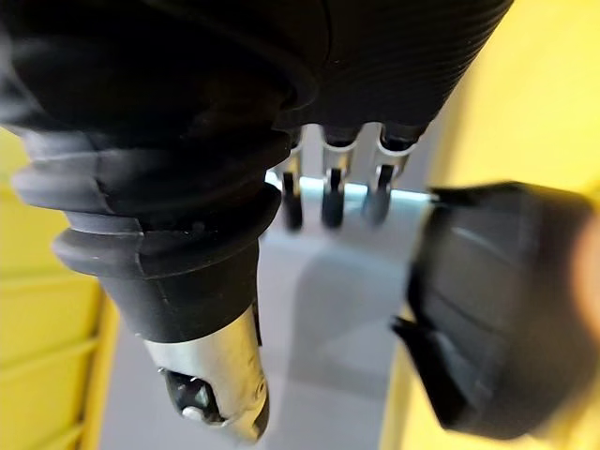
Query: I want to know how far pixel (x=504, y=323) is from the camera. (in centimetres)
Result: I'd estimate 9.5 cm.
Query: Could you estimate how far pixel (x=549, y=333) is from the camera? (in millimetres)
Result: 91 mm from the camera.
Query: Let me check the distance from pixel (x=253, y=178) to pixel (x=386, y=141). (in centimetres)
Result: Best guess: 9.4 cm.
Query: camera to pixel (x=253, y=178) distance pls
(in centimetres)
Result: It's 6.3 cm away.
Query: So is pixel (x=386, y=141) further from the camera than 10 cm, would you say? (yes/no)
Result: yes
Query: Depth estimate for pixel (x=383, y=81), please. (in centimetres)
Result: Around 7.2 cm.
